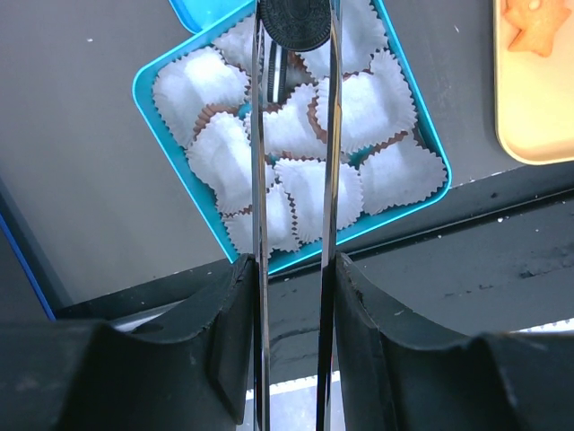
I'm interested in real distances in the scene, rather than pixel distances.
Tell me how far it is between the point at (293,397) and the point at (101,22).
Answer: 411 mm.
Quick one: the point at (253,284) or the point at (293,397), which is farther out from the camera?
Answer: The point at (293,397).
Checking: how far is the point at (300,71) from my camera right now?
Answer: 266 mm.
